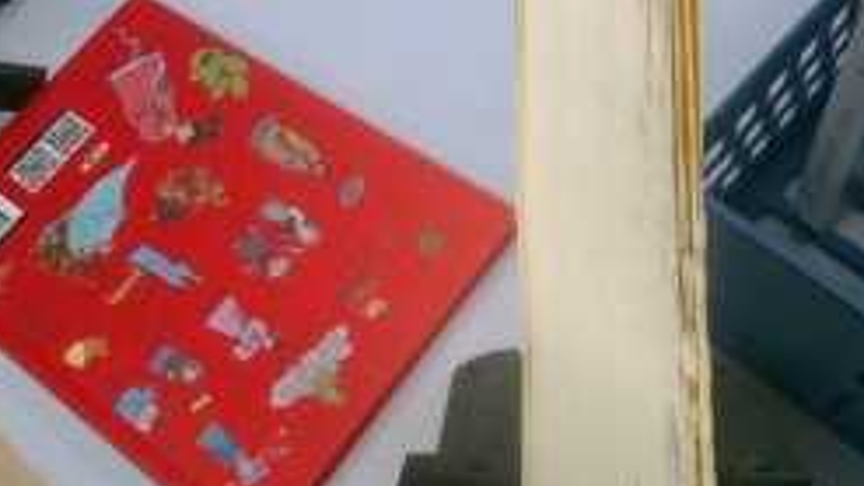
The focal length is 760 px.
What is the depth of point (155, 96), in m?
0.361
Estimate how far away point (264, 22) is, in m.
0.380
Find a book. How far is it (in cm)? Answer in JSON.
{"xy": [194, 243], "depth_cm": 33.5}
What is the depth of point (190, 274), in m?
0.330
